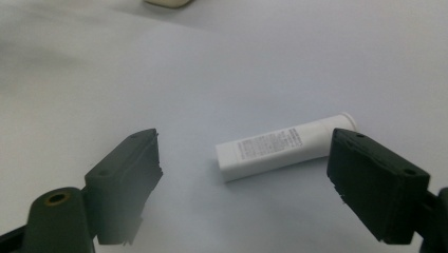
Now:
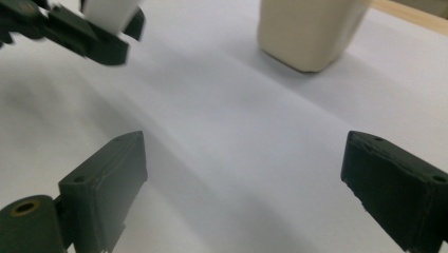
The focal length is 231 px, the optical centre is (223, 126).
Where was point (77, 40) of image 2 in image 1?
moved
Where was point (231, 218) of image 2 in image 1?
[119, 102]
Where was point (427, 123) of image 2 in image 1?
[263, 17]
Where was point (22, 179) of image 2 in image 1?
out of view
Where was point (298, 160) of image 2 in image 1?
[168, 60]
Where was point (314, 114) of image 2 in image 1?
[182, 31]
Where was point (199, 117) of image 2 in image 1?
[94, 55]
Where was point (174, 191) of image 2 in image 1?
[77, 100]
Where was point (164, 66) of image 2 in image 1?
[64, 31]
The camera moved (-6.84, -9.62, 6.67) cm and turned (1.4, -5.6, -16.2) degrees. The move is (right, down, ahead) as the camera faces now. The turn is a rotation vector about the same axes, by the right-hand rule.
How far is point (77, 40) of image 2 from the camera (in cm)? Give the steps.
Same point in image 1: it moved, so can't triangulate
Depth by eye: about 12.6 cm
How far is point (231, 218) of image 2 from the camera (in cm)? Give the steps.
Same point in image 1: (119, 102)
Lens distortion: small
With the camera's turn undone = (119, 102) rotated by (-1.4, 5.6, 16.2) degrees = (155, 85)
Shift in y = 85 - 218 = -133 px
Pixels from centre = 85 - 126 = -41 px
Depth = (focal length * move down - pixels from centre * move ahead) / shift = (231 * (-9.62) - (-41) * 6.67) / (-133) = (-2222.22 - (-273.47)) / (-133) = -1948.75 / (-133) = 14.7 cm
